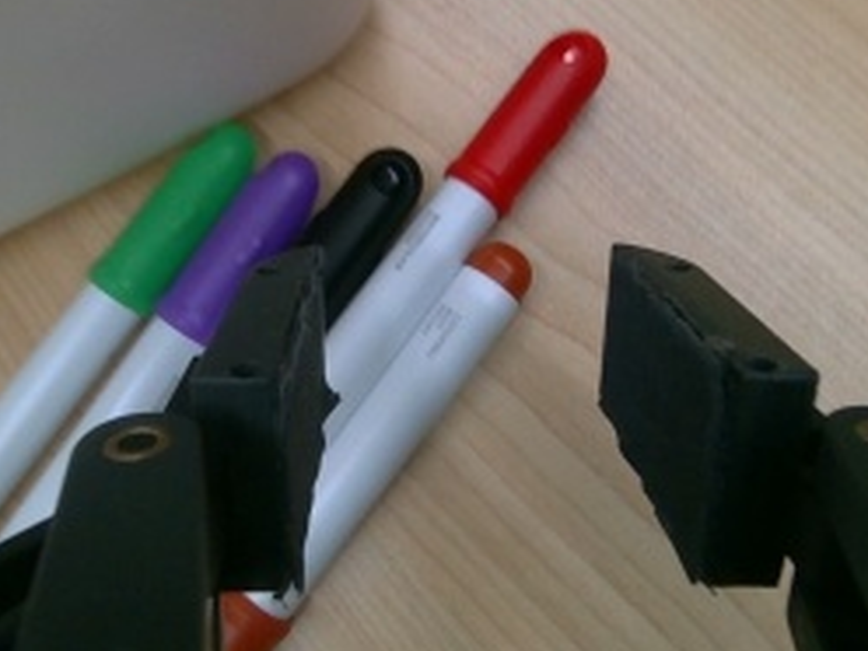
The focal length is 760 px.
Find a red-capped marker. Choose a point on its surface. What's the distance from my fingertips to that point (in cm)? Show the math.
Where the fingertips would meet: pixel (461, 297), depth ≈ 11.2 cm
Red-capped marker: pixel (533, 117), depth ≈ 16.6 cm
Forward = object depth - fingertip depth = 16.6 - 11.2 = 5.4 cm
Right of the fingertips ≈ 2.0 cm
Down from the fingertips ≈ -3.6 cm
Straight-line distance = √(forward² + right² + down²) = √(5.4² + 2.0² + (-3.6)²) = 6.8 cm
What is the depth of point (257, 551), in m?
0.075
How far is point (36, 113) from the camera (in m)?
0.136
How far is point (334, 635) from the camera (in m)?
0.160
